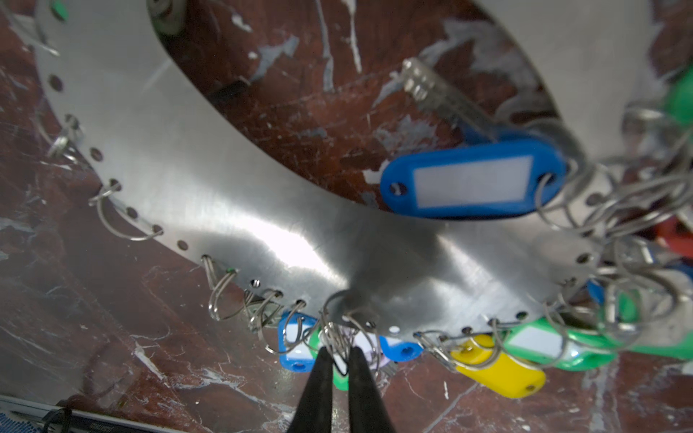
1. Estimate the true distance between point column 164, row 361 and point column 316, row 170.
around 195 millimeters
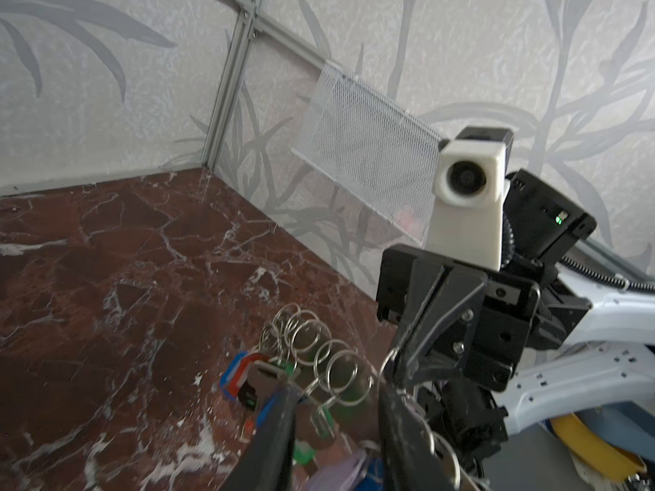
2. Estimate the true distance between point column 38, row 155 and point column 395, row 301.
around 622 millimeters
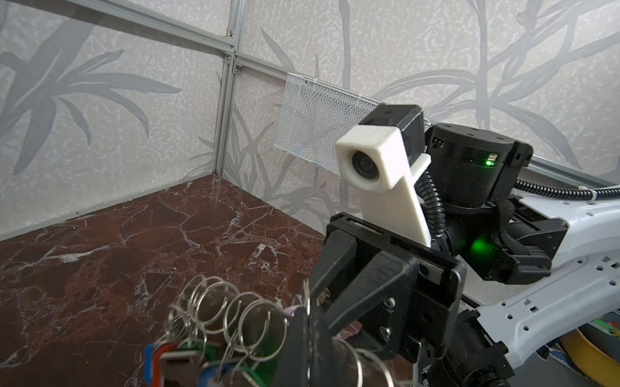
3. Estimate the true distance between point column 294, row 93 and point column 447, row 330.
around 595 millimeters
